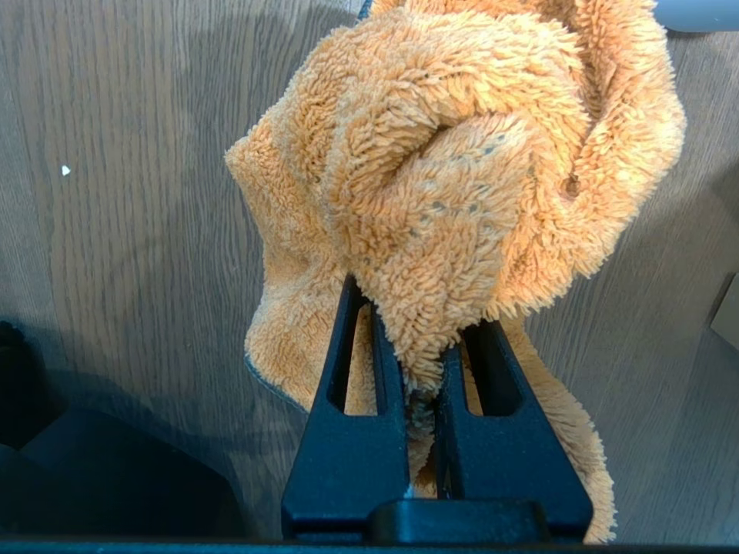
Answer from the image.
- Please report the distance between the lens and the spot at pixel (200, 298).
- 44.7 cm
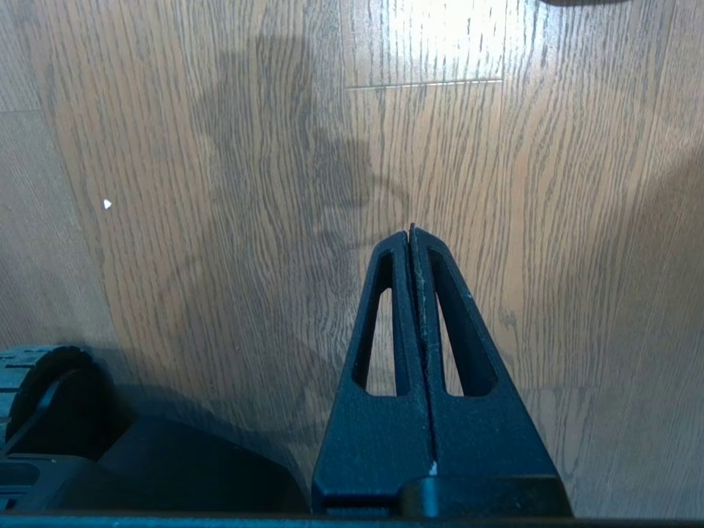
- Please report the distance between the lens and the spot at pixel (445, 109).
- 38.4 cm
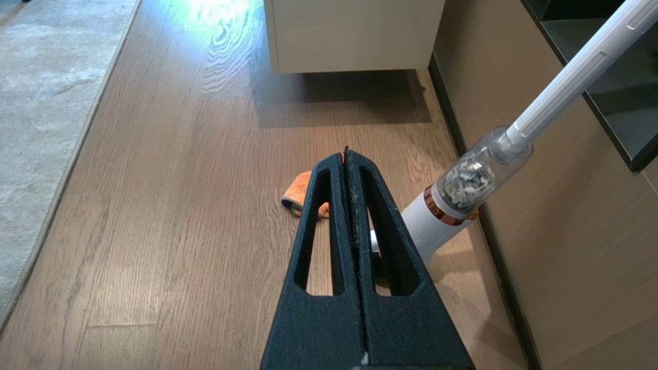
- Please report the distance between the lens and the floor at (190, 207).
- 86.1 cm
